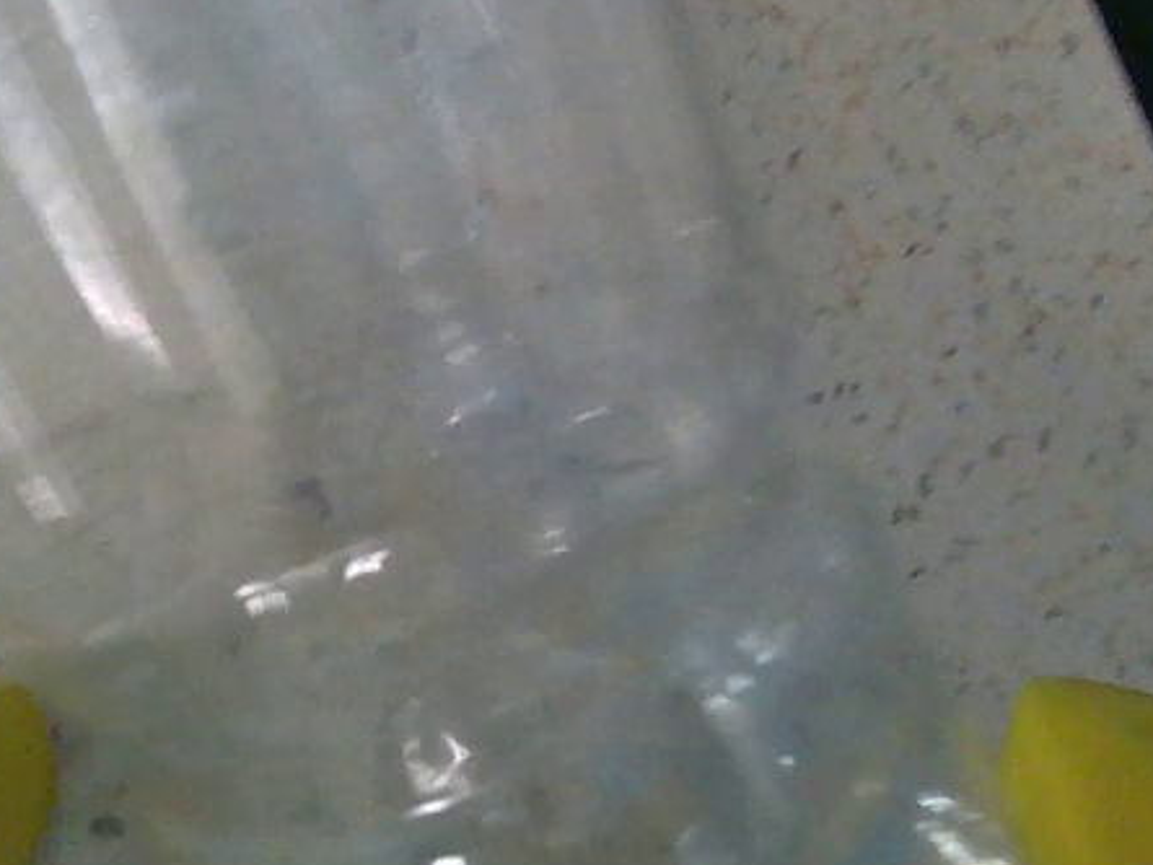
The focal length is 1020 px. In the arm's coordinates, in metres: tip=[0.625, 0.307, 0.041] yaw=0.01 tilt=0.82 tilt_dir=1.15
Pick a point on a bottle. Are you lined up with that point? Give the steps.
Bottle: at (200, 99)
Where the gripper would land, going straight down: (441, 714)
Error right in the picture ≈ -0.030 m
Error up in the picture ≈ 0.069 m
Picture right, in the arm's axes = (cos(yaw), sin(yaw)) = (cos(0.01), sin(0.01)) = (1.000, 0.010)
Picture up, in the arm's axes = (-sin(yaw), cos(yaw)) = (-0.010, 1.000)
Move = error right * picture right + error up * picture up = -0.030 * (1.000, 0.010) + 0.069 * (-0.010, 1.000) = (-0.031, 0.069) m
New position = tip + move = (0.625, 0.307) + (-0.031, 0.069) = (0.594, 0.376) m
Length of the move = sqrt((-0.031)^2 + 0.069^2) = 0.076 m
Lined up (within 0.02 m)? 0.076 >= 0.02, so no
